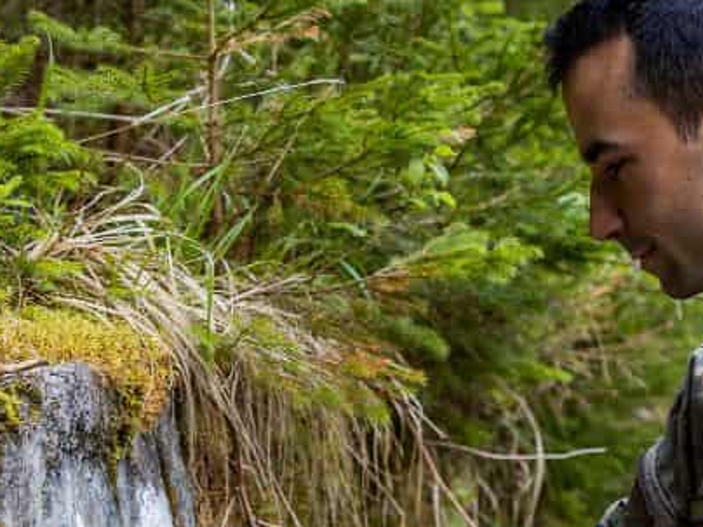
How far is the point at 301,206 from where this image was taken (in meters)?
2.88

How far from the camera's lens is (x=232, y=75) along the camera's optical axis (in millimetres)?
3116

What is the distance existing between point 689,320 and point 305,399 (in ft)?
7.26

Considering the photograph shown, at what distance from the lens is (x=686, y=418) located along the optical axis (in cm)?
246

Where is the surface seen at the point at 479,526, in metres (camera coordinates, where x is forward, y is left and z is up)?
(3.90, -0.38, -0.78)

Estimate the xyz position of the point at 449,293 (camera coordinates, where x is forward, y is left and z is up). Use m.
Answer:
(3.28, -0.24, -0.07)

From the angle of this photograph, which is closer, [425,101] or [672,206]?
[672,206]

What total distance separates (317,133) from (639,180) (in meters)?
0.78

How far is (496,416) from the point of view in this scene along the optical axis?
4001mm

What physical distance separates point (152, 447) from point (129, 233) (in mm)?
473

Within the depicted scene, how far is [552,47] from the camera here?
2.40 metres

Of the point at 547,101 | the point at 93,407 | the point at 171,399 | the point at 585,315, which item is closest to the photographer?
the point at 93,407

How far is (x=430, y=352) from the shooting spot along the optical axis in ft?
10.9

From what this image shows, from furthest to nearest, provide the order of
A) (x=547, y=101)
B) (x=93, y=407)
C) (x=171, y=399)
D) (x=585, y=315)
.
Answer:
1. (x=585, y=315)
2. (x=547, y=101)
3. (x=171, y=399)
4. (x=93, y=407)

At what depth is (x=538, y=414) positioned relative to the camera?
426cm

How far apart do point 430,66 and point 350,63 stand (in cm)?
20

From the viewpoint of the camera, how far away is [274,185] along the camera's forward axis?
2.91 meters

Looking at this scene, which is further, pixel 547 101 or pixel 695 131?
pixel 547 101

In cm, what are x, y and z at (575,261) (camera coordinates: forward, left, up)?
(353, -59, 0)

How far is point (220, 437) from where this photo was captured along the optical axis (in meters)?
2.66

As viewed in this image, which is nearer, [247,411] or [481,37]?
[247,411]

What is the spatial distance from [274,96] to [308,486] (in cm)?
86

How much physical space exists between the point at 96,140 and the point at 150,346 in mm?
815
